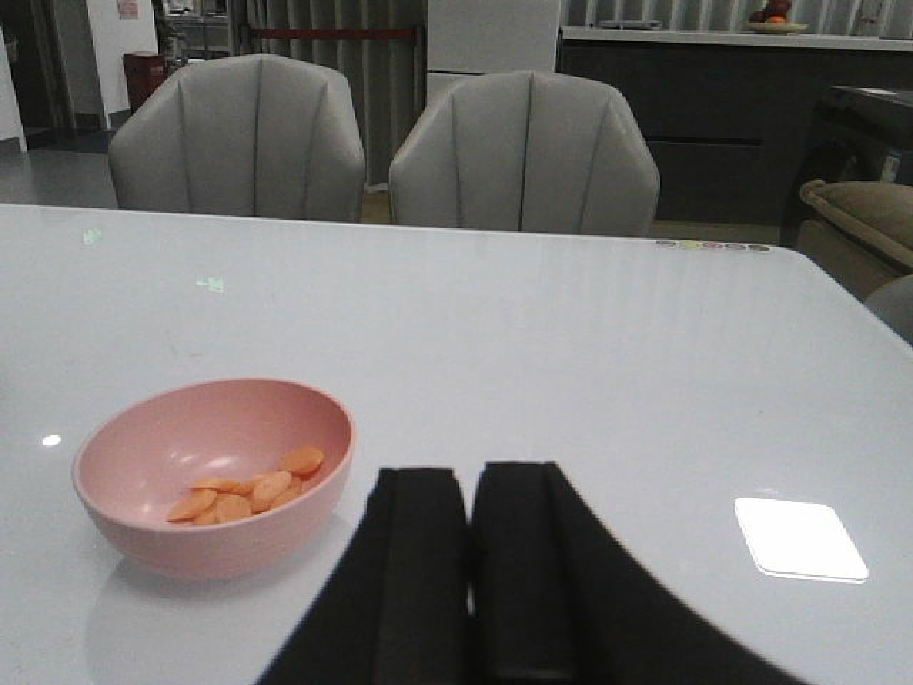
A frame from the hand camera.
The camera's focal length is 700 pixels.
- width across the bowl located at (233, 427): 125 mm.
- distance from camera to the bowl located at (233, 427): 410 mm.
